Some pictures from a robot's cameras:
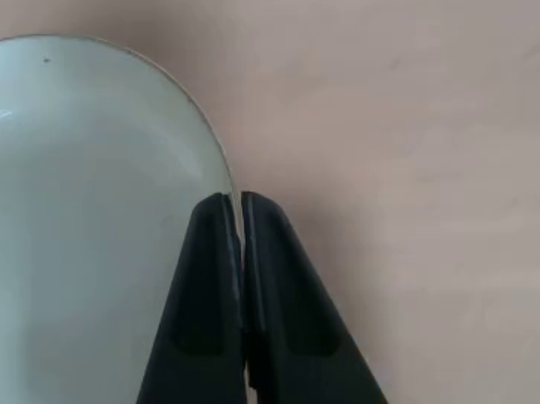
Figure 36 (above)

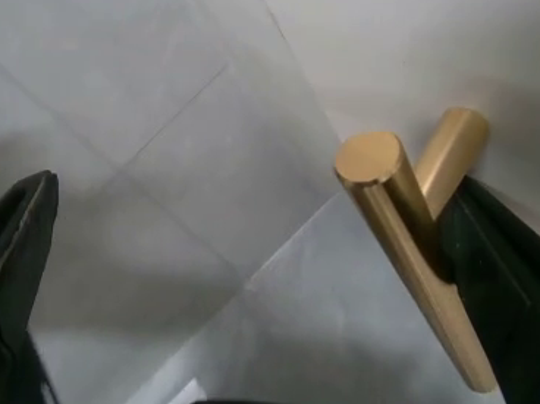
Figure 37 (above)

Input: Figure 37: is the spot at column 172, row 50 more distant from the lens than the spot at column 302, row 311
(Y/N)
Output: N
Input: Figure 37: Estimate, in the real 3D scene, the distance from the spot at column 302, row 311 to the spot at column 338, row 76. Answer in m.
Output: 0.466
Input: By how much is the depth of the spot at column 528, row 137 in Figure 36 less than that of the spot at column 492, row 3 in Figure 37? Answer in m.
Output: 0.148
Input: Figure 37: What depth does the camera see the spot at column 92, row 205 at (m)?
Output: 0.682
